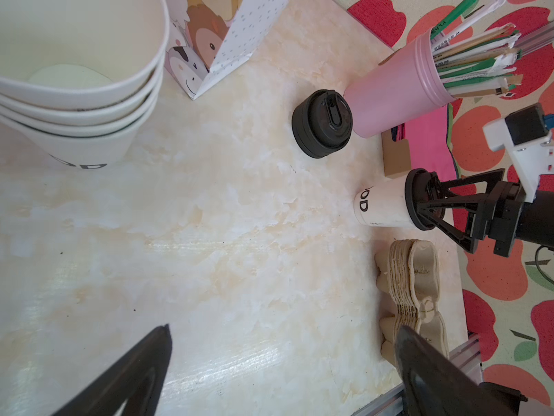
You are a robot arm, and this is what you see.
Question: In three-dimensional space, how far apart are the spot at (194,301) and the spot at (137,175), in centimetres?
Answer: 13.4 centimeters

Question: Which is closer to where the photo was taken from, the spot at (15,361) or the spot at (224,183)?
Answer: the spot at (15,361)

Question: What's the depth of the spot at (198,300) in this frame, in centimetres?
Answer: 25.6 centimeters

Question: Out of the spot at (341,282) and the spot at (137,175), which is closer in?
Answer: the spot at (137,175)

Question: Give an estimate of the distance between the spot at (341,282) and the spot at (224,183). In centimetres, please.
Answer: 23.9 centimeters

